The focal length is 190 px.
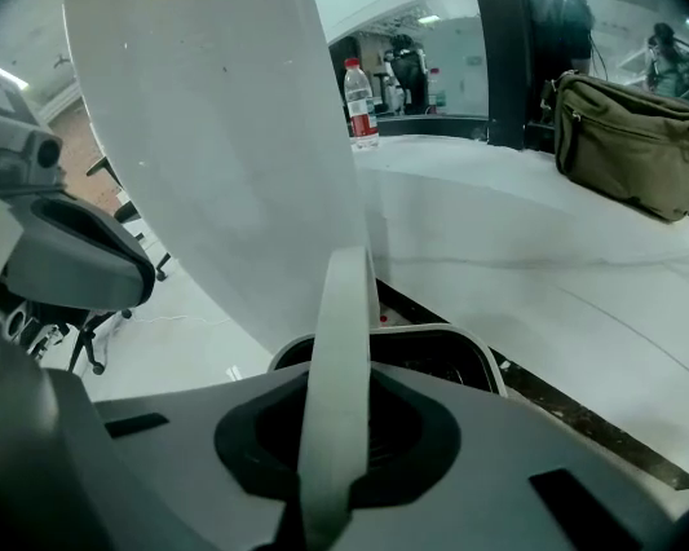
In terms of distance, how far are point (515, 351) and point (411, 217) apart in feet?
0.999

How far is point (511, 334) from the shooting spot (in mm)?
267

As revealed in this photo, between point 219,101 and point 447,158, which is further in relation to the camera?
point 447,158

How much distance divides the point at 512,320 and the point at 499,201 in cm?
19.1

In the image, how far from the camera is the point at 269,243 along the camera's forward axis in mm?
246

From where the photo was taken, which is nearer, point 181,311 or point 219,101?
point 219,101

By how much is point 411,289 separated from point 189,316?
2.801 feet

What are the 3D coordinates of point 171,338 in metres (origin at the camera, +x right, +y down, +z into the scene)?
(-0.700, 0.266, 0.622)

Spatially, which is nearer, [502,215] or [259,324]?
[502,215]

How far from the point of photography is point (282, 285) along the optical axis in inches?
11.32

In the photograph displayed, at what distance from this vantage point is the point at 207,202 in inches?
7.02

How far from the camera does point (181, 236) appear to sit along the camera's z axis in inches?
6.92

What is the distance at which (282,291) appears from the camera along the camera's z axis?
29.3 cm

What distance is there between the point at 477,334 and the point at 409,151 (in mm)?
389

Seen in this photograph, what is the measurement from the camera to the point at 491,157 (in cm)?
25.7

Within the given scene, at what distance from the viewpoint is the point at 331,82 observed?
18.2 centimetres

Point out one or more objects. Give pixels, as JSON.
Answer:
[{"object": "white handle", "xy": [335, 360]}]

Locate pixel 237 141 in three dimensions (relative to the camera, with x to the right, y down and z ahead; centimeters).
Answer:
(-11.5, -14.2, 16.5)
